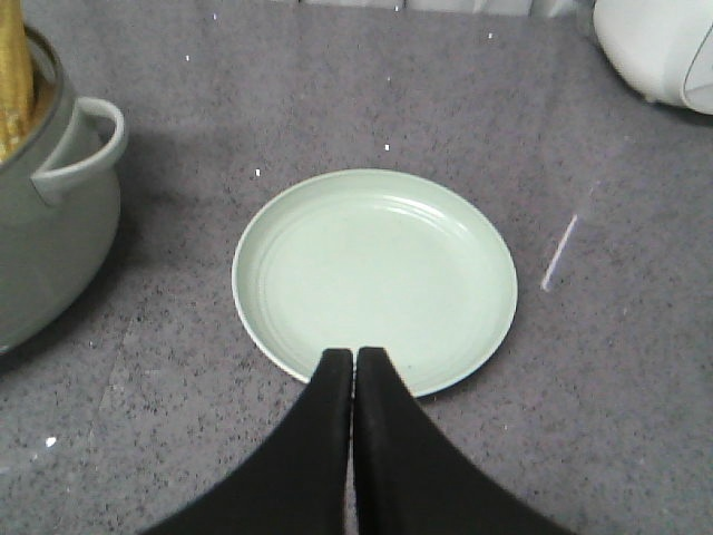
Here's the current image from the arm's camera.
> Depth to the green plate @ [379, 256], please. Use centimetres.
41.2 cm.
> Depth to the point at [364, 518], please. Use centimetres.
9.1 cm.
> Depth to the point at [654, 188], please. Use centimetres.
48.8 cm.
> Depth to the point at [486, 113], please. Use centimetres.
54.6 cm.
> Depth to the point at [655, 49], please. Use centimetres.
51.2 cm.
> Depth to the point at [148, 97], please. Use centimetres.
53.6 cm.
